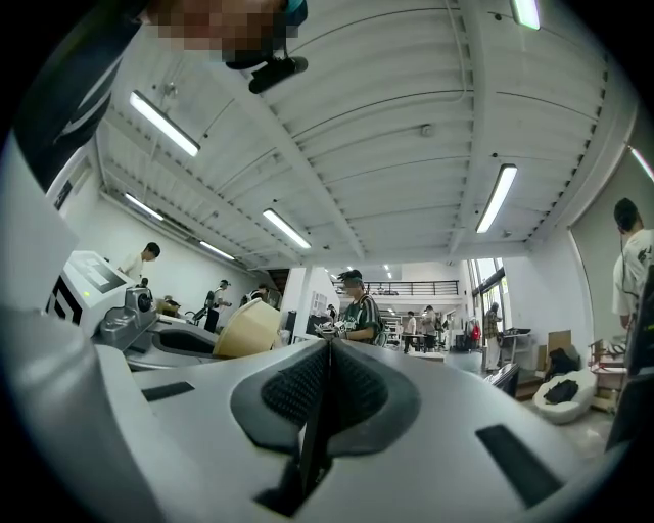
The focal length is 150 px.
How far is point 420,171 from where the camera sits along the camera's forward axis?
1711mm

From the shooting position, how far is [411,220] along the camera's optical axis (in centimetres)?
262.4

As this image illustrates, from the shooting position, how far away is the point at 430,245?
3246 millimetres

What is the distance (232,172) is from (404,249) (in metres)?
3.974

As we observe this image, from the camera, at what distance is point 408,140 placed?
1386 millimetres

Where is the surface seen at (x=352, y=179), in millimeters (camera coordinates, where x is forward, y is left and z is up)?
(2070, -326, 1185)

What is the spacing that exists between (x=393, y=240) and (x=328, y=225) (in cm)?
152.4

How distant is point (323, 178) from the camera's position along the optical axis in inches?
83.70

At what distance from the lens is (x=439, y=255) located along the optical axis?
319.1 centimetres

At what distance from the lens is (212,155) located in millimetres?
1796

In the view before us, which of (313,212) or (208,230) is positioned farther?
(208,230)

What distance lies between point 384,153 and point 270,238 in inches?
129.33

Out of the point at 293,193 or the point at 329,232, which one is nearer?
the point at 293,193

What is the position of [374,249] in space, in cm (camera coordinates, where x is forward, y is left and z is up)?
(386.8, -115.6, 28.8)

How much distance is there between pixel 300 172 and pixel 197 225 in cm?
401.1

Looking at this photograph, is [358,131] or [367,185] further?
[367,185]

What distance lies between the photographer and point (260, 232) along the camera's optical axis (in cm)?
368.8

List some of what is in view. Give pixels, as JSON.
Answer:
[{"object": "container", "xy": [244, 330]}]
